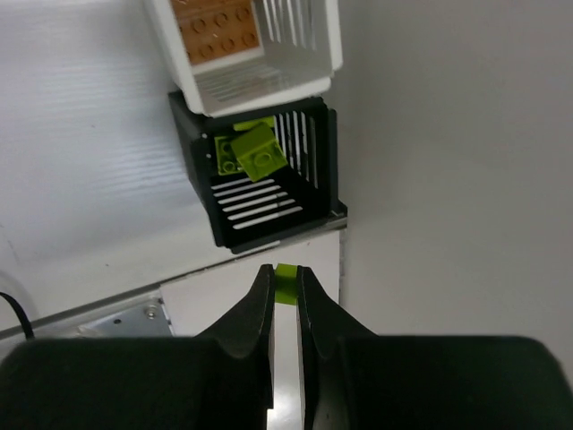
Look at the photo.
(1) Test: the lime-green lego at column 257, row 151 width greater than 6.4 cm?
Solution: Nope.
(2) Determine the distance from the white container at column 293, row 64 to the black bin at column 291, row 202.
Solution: ~9.3 cm.
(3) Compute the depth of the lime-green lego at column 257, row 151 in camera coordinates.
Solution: ~25.8 cm.
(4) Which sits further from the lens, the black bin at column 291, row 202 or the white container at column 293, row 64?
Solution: The black bin.
